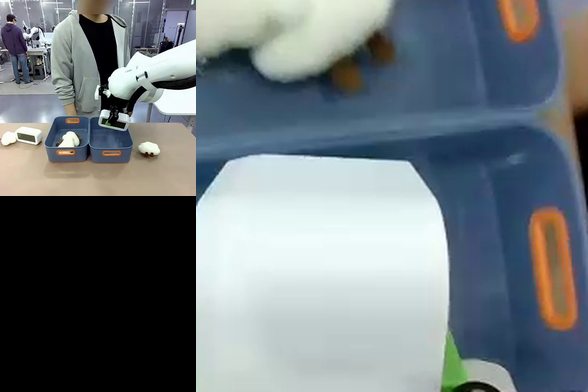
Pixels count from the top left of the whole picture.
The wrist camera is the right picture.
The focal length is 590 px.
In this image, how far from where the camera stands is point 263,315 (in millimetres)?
100

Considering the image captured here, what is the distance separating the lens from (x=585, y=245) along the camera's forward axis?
1.194ft

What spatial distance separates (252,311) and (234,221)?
1.6cm

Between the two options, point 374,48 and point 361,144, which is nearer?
point 361,144

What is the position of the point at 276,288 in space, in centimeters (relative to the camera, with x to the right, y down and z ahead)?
(-2.0, 1.6, 10.0)

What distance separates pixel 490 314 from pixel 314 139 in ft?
0.664

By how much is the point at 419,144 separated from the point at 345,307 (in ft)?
0.830

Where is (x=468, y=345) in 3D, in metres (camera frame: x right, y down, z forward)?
(0.056, 0.106, 0.414)

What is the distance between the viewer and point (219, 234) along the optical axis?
10.0cm

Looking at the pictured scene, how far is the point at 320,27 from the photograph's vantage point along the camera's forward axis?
353 mm

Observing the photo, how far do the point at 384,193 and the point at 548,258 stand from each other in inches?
11.75

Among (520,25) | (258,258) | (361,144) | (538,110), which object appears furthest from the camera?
(520,25)

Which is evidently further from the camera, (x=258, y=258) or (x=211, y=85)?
(x=211, y=85)

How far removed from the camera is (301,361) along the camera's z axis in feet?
0.336

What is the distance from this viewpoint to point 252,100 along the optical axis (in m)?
0.381

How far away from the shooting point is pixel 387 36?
1.367ft

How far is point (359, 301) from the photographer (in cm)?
10.3

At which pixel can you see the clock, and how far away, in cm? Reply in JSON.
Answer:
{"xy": [317, 327], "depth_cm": 10.2}
